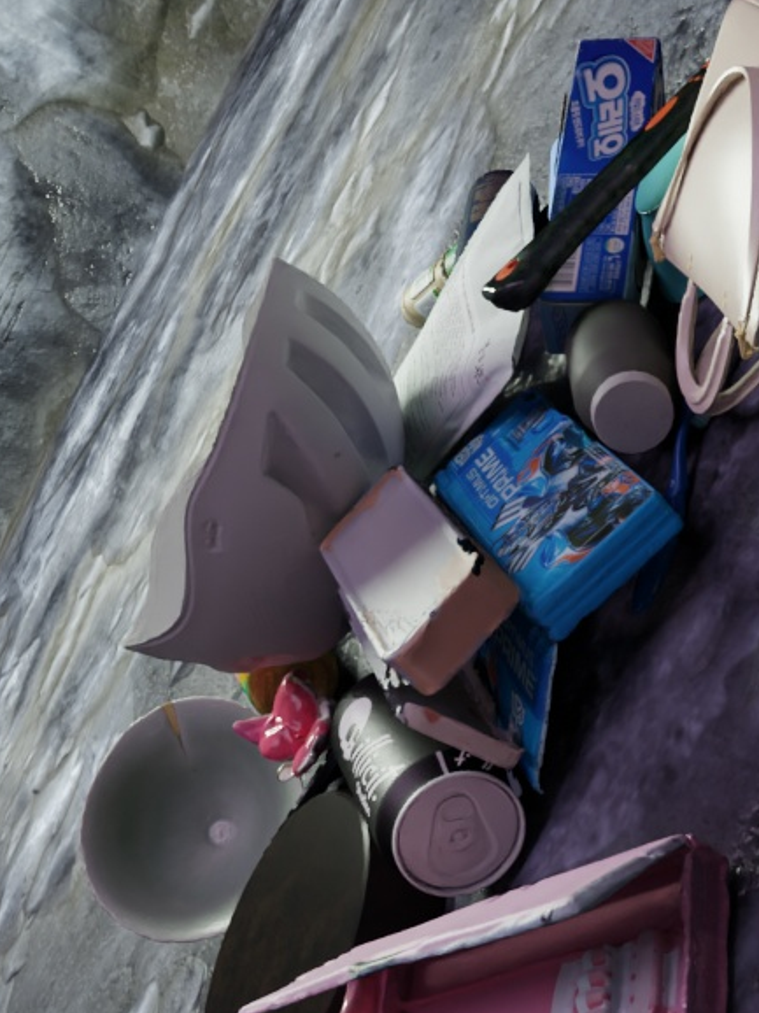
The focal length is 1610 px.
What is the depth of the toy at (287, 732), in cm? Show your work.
Opposite edges: (261, 757), (324, 696)
Real size ~ 5.9 cm
Size in the image = sqrt((324 - 261)**2 + (757 - 696)**2) = 88 px
Depth = focal length * real size / size in the image = 1610 * 5.9 / 88 = 107.9 cm
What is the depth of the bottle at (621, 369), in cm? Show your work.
Opposite edges: (624, 300), (624, 456)
Real size ~ 8.7 cm
Size in the image = 456 - 300 = 156 px
Depth = focal length * real size / size in the image = 1610 * 8.7 / 156 = 89.8 cm
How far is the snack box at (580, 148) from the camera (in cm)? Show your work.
Opposite edges: (616, 38), (562, 351)
Real size ~ 20.1 cm
Size in the image = sqrt((616 - 562)**2 + (351 - 38)**2) = 318 px
Depth = focal length * real size / size in the image = 1610 * 20.1 / 318 = 101.8 cm
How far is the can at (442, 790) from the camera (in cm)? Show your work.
Opposite edges: (333, 721), (522, 850)
Real size ~ 12.5 cm
Size in the image = sqrt((522 - 333)**2 + (850 - 721)**2) = 229 px
Depth = focal length * real size / size in the image = 1610 * 12.5 / 229 = 87.9 cm
